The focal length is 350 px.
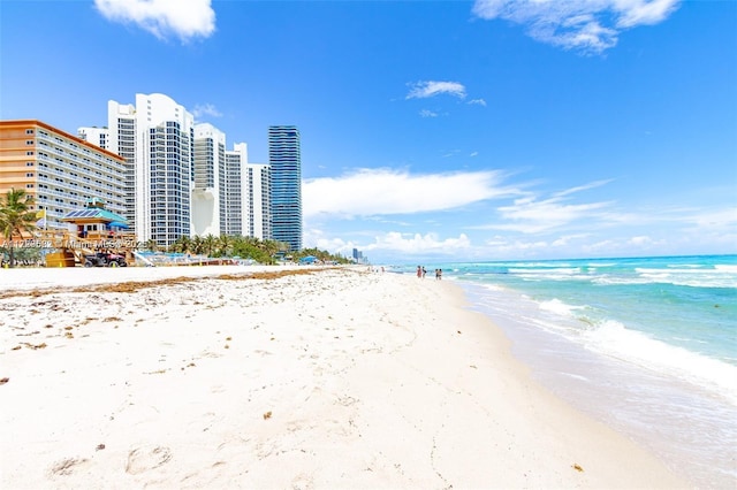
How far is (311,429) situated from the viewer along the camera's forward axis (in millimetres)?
3293

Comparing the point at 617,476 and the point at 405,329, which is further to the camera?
the point at 405,329

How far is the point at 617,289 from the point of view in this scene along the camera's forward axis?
25.6 meters

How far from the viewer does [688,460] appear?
3.90 metres

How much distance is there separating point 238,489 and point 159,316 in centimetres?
664

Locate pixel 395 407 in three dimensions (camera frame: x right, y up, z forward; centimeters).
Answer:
(31, -188, 405)

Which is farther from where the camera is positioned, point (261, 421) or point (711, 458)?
point (711, 458)

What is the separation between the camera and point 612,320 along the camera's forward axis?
12.9m

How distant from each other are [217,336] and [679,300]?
22489 millimetres

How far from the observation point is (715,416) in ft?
16.4

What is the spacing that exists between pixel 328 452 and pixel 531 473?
187 cm

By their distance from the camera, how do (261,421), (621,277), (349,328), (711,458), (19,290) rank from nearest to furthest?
(261,421) < (711,458) < (349,328) < (19,290) < (621,277)

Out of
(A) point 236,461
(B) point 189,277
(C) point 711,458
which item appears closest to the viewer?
(A) point 236,461

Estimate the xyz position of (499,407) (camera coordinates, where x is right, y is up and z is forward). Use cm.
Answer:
(175, -218, 470)

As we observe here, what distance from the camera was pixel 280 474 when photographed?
264cm

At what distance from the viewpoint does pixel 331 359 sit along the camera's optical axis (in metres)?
5.45

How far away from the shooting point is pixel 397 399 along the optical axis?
14.1 feet

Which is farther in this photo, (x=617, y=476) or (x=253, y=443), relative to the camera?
(x=617, y=476)

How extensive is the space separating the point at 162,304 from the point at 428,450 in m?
8.97

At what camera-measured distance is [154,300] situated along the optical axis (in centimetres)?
1009

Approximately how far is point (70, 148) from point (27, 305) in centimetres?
9196

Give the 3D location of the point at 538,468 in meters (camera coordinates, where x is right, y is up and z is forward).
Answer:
(1.61, -2.12, 3.34)

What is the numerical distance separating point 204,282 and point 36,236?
158 feet
